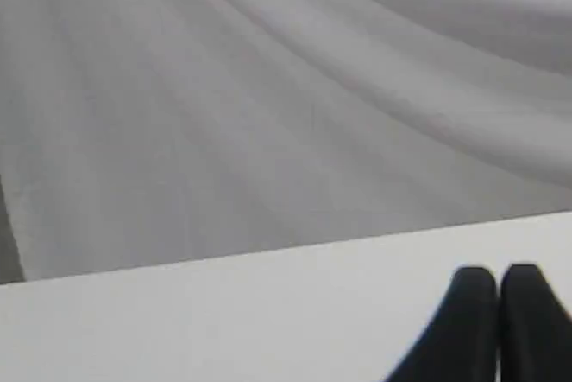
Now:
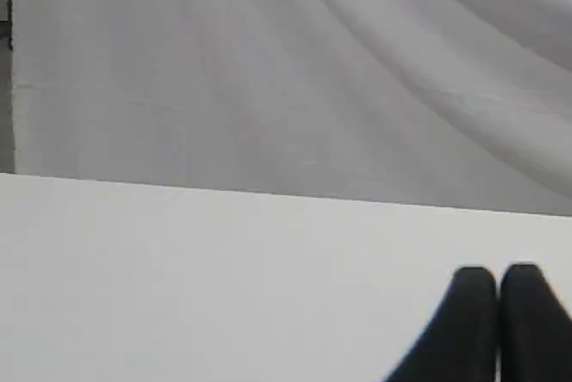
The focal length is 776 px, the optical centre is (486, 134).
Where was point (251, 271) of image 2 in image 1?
[263, 332]
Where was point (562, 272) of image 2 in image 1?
[562, 270]
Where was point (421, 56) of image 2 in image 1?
[397, 83]
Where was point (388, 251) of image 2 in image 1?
[394, 284]
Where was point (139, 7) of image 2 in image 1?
[113, 93]
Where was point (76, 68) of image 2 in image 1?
[64, 165]
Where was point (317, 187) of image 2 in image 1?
[323, 231]
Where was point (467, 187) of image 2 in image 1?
[468, 201]
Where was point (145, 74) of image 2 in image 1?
[132, 157]
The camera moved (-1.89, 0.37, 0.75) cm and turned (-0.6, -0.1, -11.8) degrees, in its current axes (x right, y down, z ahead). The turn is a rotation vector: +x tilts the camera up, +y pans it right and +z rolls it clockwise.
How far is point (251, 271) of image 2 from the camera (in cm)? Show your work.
Same point in image 1: (263, 332)
Lens distortion: small
With the camera's turn undone = (263, 332) rotated by (0.6, 0.1, 11.8) degrees = (230, 274)
Shift in x = 230 - 251 = -21 px
Pixels from centre = 230 - 486 = -256 px
Depth = (focal length × move right - pixels from centre × move ahead) / shift = (776 × (-1.89) - (-256) × 0.75) / (-21) = (-1466.64 - (-192)) / (-21) = -1274.64 / (-21) = 60.7 cm
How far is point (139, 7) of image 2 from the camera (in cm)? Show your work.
Same point in image 1: (113, 93)
Lens distortion: small
With the camera's turn undone = (113, 93) rotated by (0.6, 0.1, 11.8) degrees = (131, 10)
Shift in x = 131 - 139 = -8 px, too small to triangulate
Depth by eye ≈ 143.2 cm
